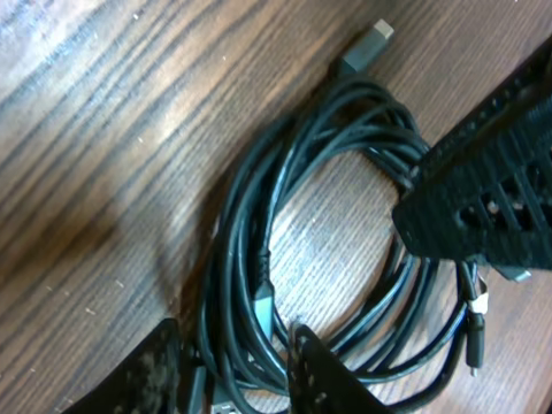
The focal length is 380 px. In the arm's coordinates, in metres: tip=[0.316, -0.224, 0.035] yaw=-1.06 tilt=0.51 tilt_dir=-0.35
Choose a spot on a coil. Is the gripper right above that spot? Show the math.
Coil: pixel (255, 231)
Where the gripper would land: (189, 286)
Gap right in the image ~ 0.021 m
Gap up in the image ~ 0.021 m
Image right, in the arm's axes = (cos(yaw), sin(yaw)) = (cos(-1.06), sin(-1.06)) = (0.489, -0.872)
Image up, in the arm's axes = (-sin(yaw), cos(yaw)) = (0.872, 0.489)
Move = gap right * image right + gap up * image up = 0.021 * (0.489, -0.872) + 0.021 * (0.872, 0.489) = (0.029, -0.008) m
Target = tip + move = (0.316, -0.224) + (0.029, -0.008) = (0.345, -0.232) m
Distance to move = sqrt(0.029**2 + (-0.008)**2) = 0.030 m
Lined up (within 0.02 m)? 0.030 >= 0.02, so no
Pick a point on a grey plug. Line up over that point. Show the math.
Grey plug: pixel (367, 50)
Where the gripper would land: (189, 286)
Gap right in the image ~ 0.073 m
Gap up in the image ~ 0.090 m
Image right, in the arm's axes = (cos(yaw), sin(yaw)) = (cos(-1.06), sin(-1.06)) = (0.489, -0.872)
Image up, in the arm's axes = (-sin(yaw), cos(yaw)) = (0.872, 0.489)
Move = gap right * image right + gap up * image up = 0.073 * (0.489, -0.872) + 0.090 * (0.872, 0.489) = (0.114, -0.020) m
Target = tip + move = (0.316, -0.224) + (0.114, -0.020) = (0.430, -0.244) m
Distance to move = sqrt(0.114**2 + (-0.020)**2) = 0.116 m
Lined up already (within 0.02 m)? 0.116 >= 0.02, so no
